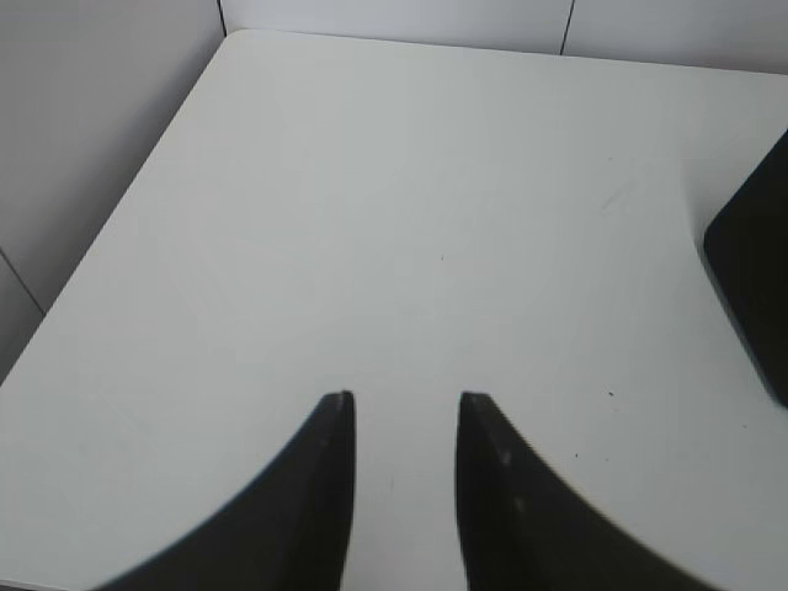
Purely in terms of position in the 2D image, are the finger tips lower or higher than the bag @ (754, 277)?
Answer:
Lower
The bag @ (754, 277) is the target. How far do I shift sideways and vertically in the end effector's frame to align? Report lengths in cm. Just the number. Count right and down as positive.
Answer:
[22.2, 6.2]
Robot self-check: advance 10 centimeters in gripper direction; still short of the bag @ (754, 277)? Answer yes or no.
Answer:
Yes
